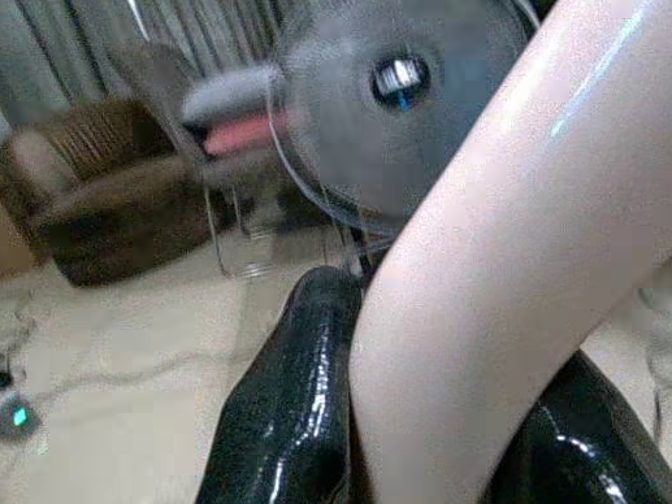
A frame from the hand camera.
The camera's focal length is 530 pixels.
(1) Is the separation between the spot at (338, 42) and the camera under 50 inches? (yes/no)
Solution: yes
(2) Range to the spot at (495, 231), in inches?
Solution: 2.2 inches
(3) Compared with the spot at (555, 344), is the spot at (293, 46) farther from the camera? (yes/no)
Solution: yes
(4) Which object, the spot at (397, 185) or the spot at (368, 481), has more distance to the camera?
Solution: the spot at (397, 185)
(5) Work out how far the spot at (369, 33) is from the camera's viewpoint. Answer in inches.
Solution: 31.0 inches
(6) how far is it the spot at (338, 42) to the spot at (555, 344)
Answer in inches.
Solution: 32.1 inches
